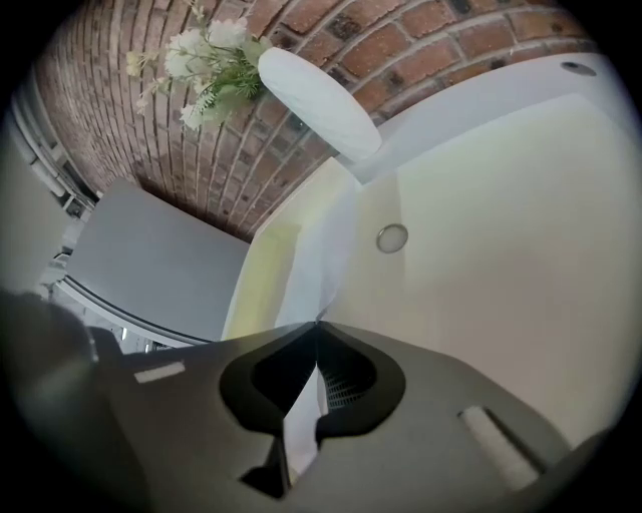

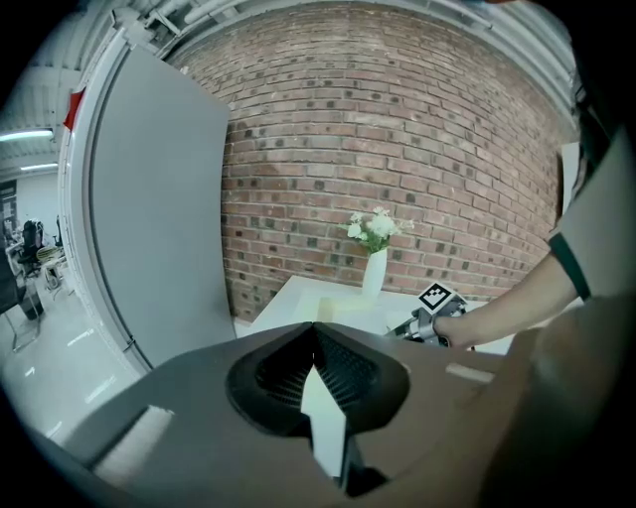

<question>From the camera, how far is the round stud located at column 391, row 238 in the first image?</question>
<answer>12.4 centimeters.</answer>
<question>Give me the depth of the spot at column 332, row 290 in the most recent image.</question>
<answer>60.6 centimeters.</answer>
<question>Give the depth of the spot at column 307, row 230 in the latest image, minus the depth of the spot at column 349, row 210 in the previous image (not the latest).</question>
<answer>45.2 centimeters.</answer>
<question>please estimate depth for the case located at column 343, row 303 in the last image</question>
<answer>51.9 centimeters.</answer>
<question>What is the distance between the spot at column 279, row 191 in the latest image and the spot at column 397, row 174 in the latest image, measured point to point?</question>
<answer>48.5 centimeters.</answer>
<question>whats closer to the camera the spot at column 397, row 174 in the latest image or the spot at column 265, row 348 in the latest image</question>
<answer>The spot at column 265, row 348 in the latest image.</answer>
